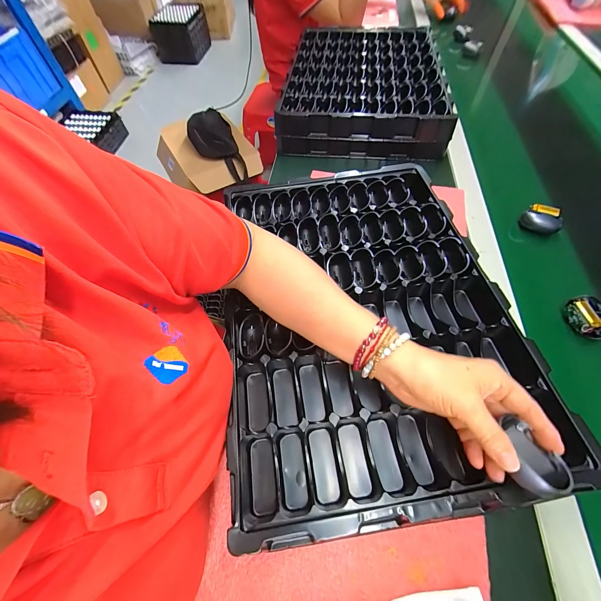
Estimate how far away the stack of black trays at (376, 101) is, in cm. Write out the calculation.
Edges: (274, 115), (457, 115)
True size ≈ 41.0 cm
Size in pixels = 457 − 274 = 183 px
Focal length ≈ 280 px
Distance from the camera = focal length × true size / size in pixels = 280 × 41.0 / 183 = 62.7 cm
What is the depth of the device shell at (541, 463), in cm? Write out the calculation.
Edges: (499, 420), (572, 491)
True size ≈ 7.9 cm
Size in pixels = √((572 − 499)² + (491 − 420)²) = 102 px
Distance from the camera = focal length × true size / size in pixels = 280 × 7.9 / 102 = 21.7 cm
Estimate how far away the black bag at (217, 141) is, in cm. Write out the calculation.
Edges: (209, 107), (240, 184)
True size ≈ 28.1 cm
Size in pixels = √((240 − 209)² + (184 − 107)²) = 83 px
Distance from the camera = focal length × true size / size in pixels = 280 × 28.1 / 83 = 94.8 cm
